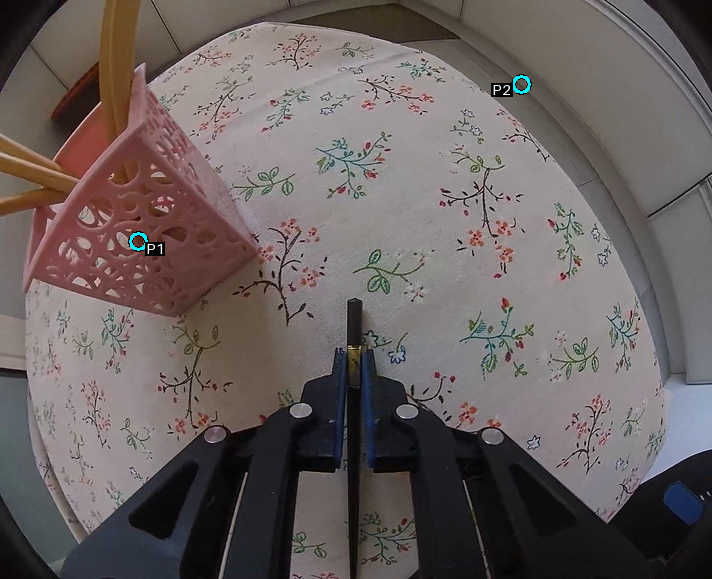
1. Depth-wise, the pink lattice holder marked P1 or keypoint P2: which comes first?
The pink lattice holder marked P1
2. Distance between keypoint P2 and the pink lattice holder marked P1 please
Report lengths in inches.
About 34.8in
